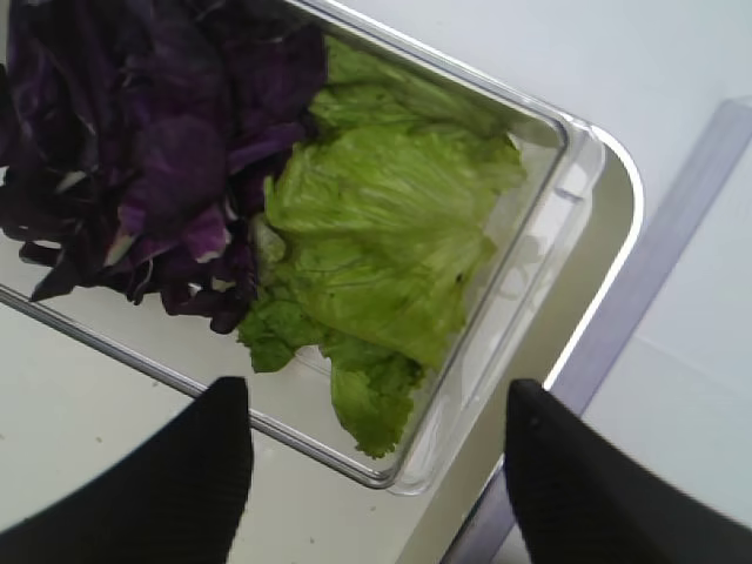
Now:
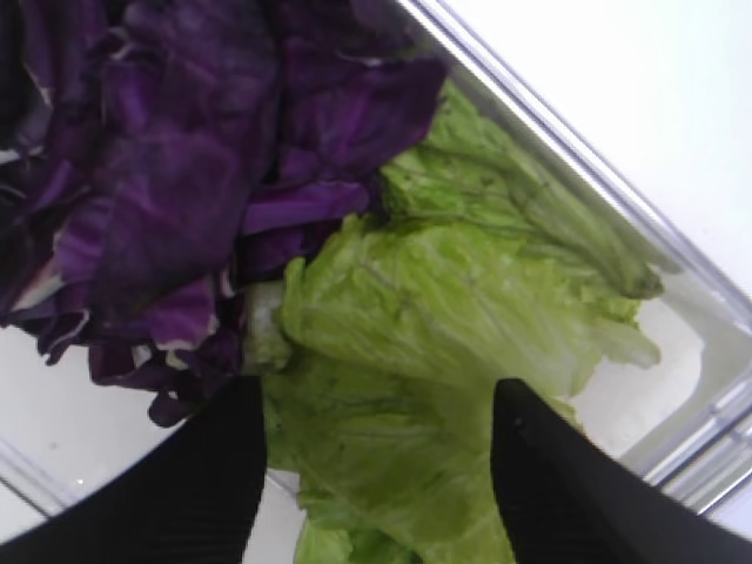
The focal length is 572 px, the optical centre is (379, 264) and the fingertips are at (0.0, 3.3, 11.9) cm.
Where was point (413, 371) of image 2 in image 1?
[360, 226]
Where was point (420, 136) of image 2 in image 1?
[323, 78]
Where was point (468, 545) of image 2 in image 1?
[437, 336]
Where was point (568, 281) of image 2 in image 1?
[450, 144]
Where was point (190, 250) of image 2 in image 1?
[198, 189]
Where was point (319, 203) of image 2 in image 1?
[273, 141]
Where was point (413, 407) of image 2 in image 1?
[374, 260]
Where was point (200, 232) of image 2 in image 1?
[201, 176]
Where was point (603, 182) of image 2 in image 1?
[446, 70]
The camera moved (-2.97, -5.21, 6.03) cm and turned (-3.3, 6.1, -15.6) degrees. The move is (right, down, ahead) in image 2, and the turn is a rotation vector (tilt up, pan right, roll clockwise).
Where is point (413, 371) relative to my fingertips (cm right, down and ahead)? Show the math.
Same point in image 1: (360, 226)
Lens distortion: small
Corrected for the turn = (360, 226) rotated by (3.3, -6.1, 15.6) degrees = (315, 181)
Shift in y = 181 - 371 = -190 px
Pixels from centre = 181 - 264 = -83 px
Depth = (focal length · move down - pixels from centre · move ahead) / shift = (572 · (-5.21) - (-83) · 6.03) / (-190) = (-2980.12 - (-500.49)) / (-190) = -2479.63 / (-190) = 13.1 cm
Right of the camera = (x - centre x) · depth / focal length = (413 - 379) · 13.1 / 572 = 0.8 cm
Down from the camera = (y - centre y) · depth / focal length = (371 - 264) · 13.1 / 572 = 2.5 cm
From the fingertips = (right, down, depth) - fingertips = (0.8, 2.5, 13.1) - (0.0, 3.3, 11.9) = (0.8, -0.8, 1.2) cm
Would closing now pinch that exact spot? maybe
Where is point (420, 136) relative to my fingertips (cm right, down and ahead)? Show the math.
Same point in image 1: (323, 78)
Lens distortion: small
Corrected for the turn = (323, 78) rotated by (3.3, -6.1, 15.6) degrees = (318, 22)
Shift in y = 22 - 136 = -114 px
Pixels from centre = 22 - 264 = -242 px
Depth = (focal length · move down - pixels from centre · move ahead) / shift = (572 · (-5.21) - (-242) · 6.03) / (-114) = (-2980.12 - (-1459.26)) / (-114) = -1520.86 / (-114) = 13.3 cm
Right of the camera = (x - centre x) · depth / focal length = (420 - 379) · 13.3 / 572 = 1.0 cm
Down from the camera = (y - centre y) · depth / focal length = (136 - 264) · 13.3 / 572 = -3.0 cm
From the fingertips = (right, down, depth) - fingertips = (1.0, -3.0, 13.3) - (0.0, 3.3, 11.9) = (1.0, -6.3, 1.4) cm
Would closing now pinch that exact spot? no
